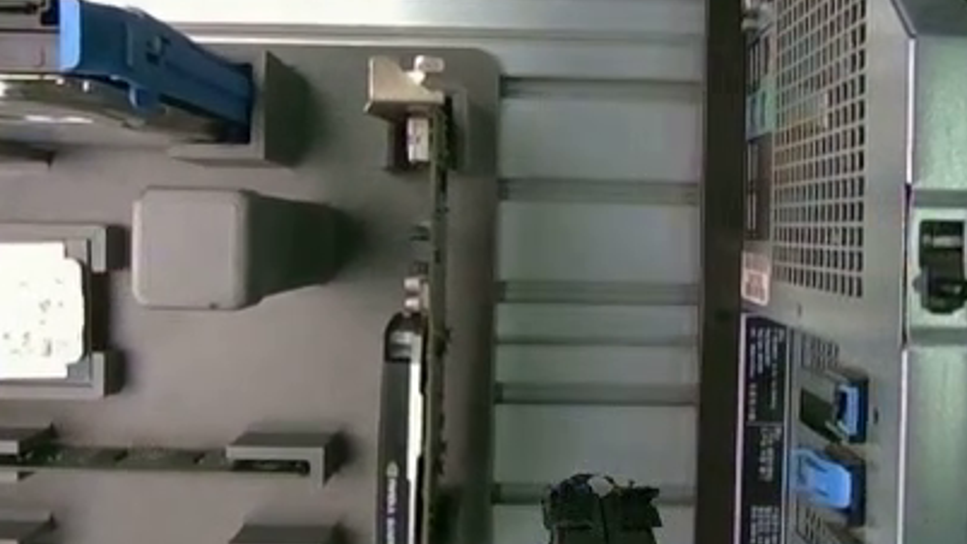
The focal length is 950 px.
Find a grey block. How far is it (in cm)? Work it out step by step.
Pixel: (210, 246)
Edge pixels: (235, 191), (235, 309)
Size in the image = 309 - 191 = 118 px
True size ≈ 2.8 cm
Depth = focal length · true size / size in the image = 950 · 2.8 / 118 = 22.5 cm
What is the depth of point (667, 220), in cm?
37.1
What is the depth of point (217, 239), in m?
0.224
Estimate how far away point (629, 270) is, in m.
0.371
